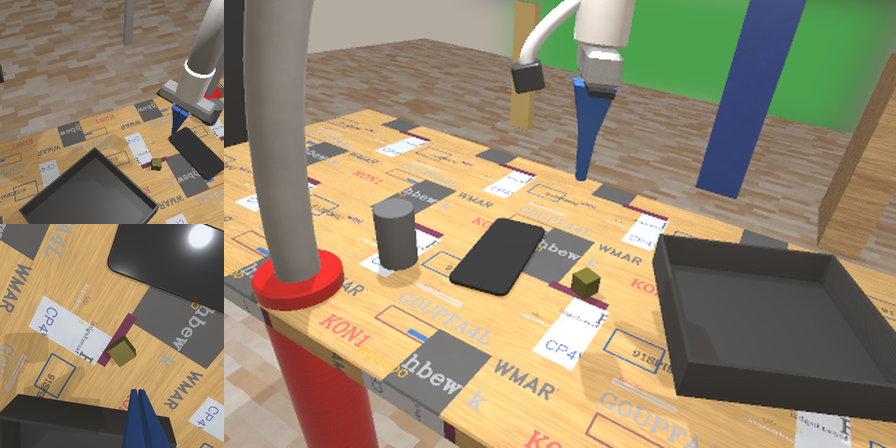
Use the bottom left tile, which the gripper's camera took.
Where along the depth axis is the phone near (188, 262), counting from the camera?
That's 0.21 m.

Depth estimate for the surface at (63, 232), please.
Close to 0.22 m.

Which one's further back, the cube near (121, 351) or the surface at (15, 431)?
Farther: the surface at (15, 431)

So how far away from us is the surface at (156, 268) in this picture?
About 0.21 m.

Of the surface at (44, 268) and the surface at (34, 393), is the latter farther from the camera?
Yes

